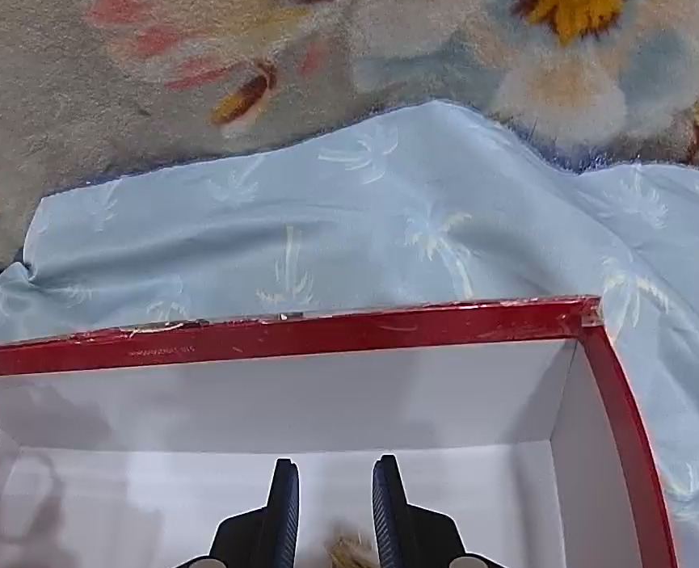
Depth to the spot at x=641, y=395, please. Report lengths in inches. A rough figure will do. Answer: Depth: 7in.
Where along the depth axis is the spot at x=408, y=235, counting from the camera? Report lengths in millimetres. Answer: Its depth is about 262mm.
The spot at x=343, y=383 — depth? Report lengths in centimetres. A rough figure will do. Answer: The camera is 19cm from the spot at x=343, y=383.
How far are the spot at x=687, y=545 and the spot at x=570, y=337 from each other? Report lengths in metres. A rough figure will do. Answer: About 0.11m, straight-line.
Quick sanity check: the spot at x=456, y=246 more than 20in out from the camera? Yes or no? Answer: No.
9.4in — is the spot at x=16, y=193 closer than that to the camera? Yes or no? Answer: No.
